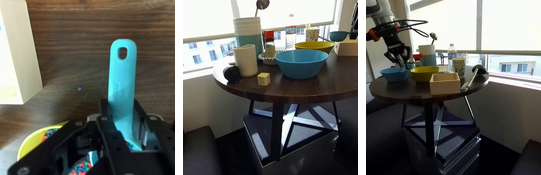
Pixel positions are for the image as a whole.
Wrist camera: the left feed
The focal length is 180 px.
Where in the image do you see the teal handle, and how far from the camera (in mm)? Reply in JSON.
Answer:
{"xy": [122, 77], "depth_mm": 152}

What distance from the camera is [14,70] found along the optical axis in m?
0.223

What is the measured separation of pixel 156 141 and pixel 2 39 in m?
0.269

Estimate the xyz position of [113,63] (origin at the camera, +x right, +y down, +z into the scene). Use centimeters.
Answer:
(2.2, -2.1, 15.2)

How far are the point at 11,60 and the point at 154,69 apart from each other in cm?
18.9

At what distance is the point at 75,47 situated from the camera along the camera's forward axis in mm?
259

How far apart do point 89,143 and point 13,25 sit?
17.9 cm

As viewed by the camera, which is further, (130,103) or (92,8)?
(92,8)

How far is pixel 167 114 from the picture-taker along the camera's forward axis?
0.873 ft

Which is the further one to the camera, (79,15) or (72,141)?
(79,15)

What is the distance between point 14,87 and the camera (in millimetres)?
296

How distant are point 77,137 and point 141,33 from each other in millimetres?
177

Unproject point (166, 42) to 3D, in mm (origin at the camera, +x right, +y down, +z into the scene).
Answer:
(102, -58, 230)

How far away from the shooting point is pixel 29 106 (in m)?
0.317

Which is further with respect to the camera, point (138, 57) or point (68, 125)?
point (138, 57)

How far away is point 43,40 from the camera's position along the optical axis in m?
0.266

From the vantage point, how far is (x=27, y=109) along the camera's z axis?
1.051 feet

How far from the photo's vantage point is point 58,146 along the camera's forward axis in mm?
97
